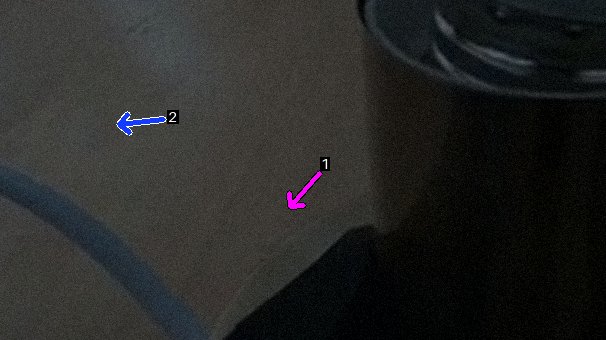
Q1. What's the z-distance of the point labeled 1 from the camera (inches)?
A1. 6.7 in

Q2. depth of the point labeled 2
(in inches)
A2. 8.0 in

